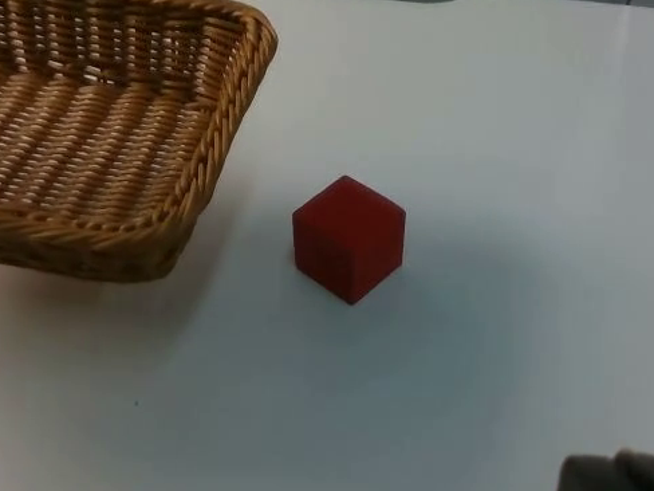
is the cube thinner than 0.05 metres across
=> Nope
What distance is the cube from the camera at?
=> 0.479 metres
